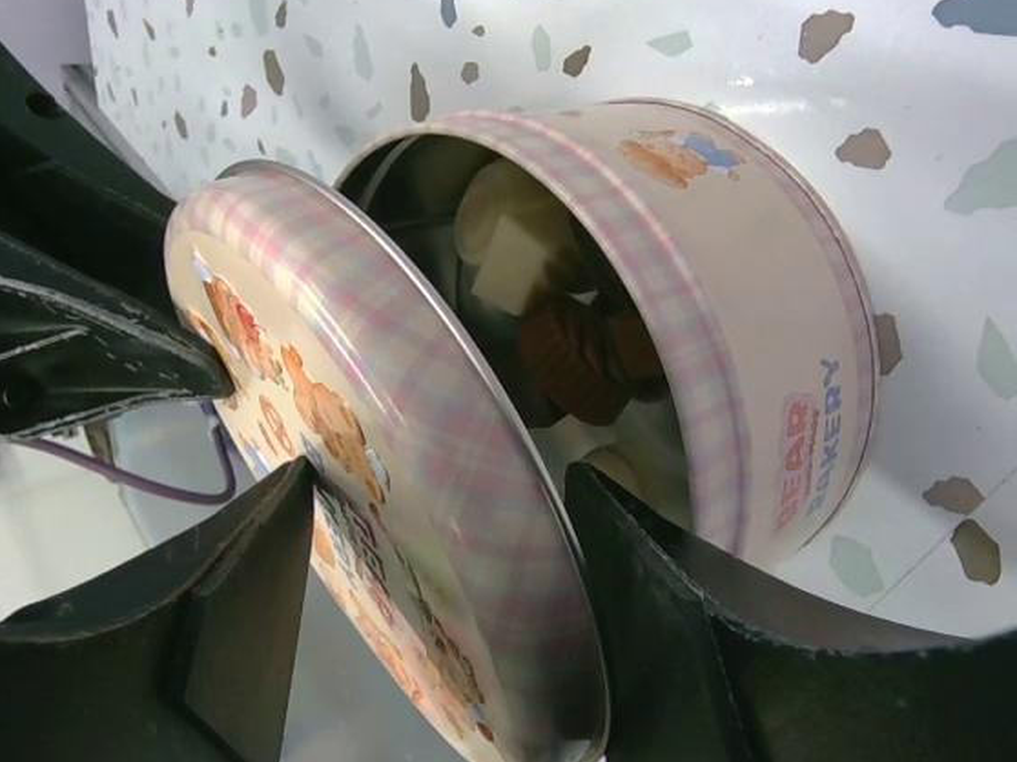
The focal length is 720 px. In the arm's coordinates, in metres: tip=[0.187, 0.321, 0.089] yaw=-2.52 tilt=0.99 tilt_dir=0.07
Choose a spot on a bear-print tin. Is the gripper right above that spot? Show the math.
Bear-print tin: pixel (735, 263)
Going straight down, the gripper lands at: (441, 480)
Offset right in the picture ≈ 0.035 m
Offset up in the picture ≈ 0.047 m
Picture right, in the arm's axes = (cos(yaw), sin(yaw)) = (cos(-2.52), sin(-2.52)) = (-0.813, -0.582)
Picture up, in the arm's axes = (-sin(yaw), cos(yaw)) = (0.582, -0.813)
Move = offset right × picture right + offset up × picture up = 0.035 × (-0.813, -0.582) + 0.047 × (0.582, -0.813) = (-0.001, -0.059) m
Goal = tip + move = (0.187, 0.321) + (-0.001, -0.059) = (0.186, 0.262) m
Length of the move = √((-0.001)² + (-0.059)²) = 0.059 m
Lined up (within 0.02 m)? 0.059 ≥ 0.02, so no
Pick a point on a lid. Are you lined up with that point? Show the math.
Lid: pixel (443, 545)
Going straight down, the gripper lands at: (441, 480)
Offset right in the picture ≈ 0.039 m
Offset up in the picture ≈ 0.020 m (measured parallel to the ground, though from here the point appears below the landing spot)
Picture right, in the arm's axes = (cos(yaw), sin(yaw)) = (cos(-2.52), sin(-2.52)) = (-0.813, -0.582)
Picture up, in the arm's axes = (-sin(yaw), cos(yaw)) = (0.582, -0.813)
Move = offset right × picture right + offset up × picture up = 0.039 × (-0.813, -0.582) + 0.020 × (0.582, -0.813) = (-0.020, -0.039) m
Goal = tip + move = (0.187, 0.321) + (-0.020, -0.039) = (0.167, 0.282) m
Length of the move = √((-0.020)² + (-0.039)²) = 0.044 m
Lined up (within 0.02 m)? 0.044 ≥ 0.02, so no
